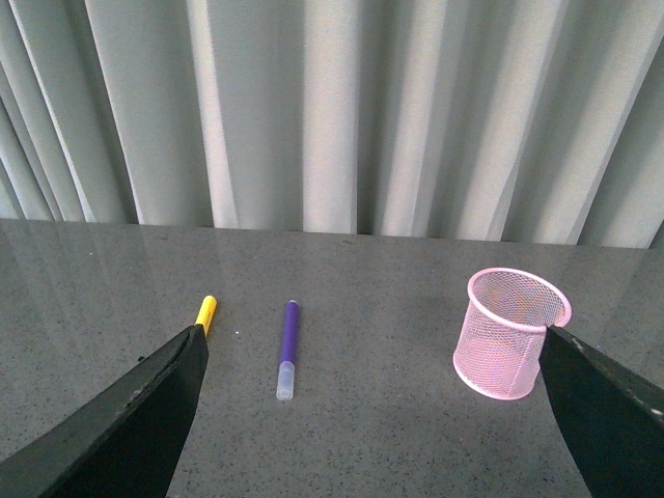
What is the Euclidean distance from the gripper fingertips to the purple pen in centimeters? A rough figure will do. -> About 35cm
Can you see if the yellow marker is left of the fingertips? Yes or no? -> Yes
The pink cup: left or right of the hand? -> Right
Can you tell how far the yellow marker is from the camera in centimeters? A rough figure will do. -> About 48cm
